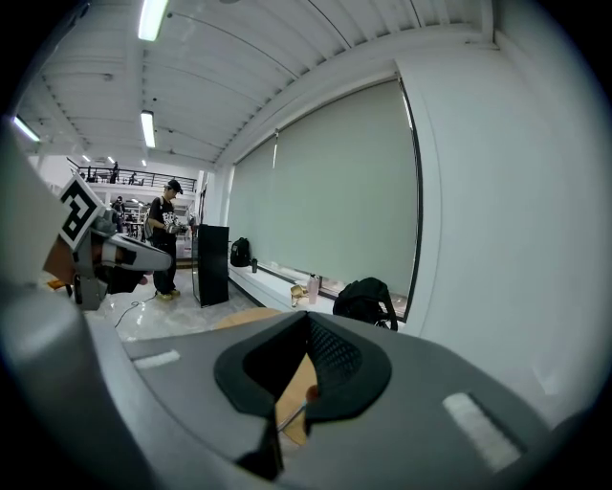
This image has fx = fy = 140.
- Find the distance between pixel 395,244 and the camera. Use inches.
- Approx. 37.1 inches.
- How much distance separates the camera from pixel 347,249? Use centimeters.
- Approx. 118.3 centimeters.
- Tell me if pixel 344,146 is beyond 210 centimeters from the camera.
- No.
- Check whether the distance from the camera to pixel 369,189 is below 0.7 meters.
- No.
